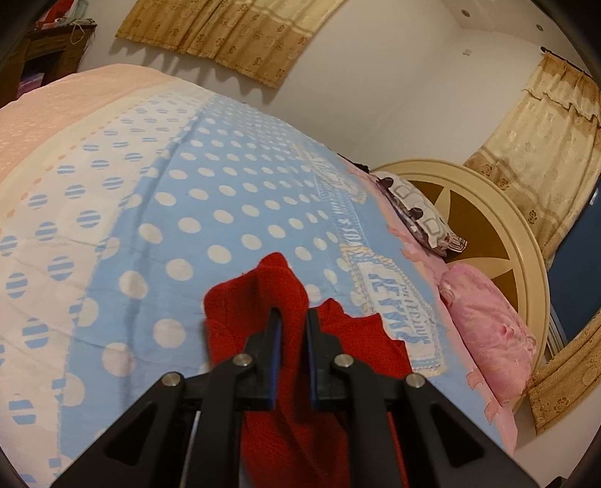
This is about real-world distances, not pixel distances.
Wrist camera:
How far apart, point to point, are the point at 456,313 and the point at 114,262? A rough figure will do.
My estimate is 84 centimeters.
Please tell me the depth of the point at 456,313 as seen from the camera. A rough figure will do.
About 61 centimeters from the camera.
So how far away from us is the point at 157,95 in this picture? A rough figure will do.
49 centimeters.
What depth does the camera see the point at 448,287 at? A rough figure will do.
Maybe 66 centimeters.
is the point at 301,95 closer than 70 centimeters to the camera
No
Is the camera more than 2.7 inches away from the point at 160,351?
Yes
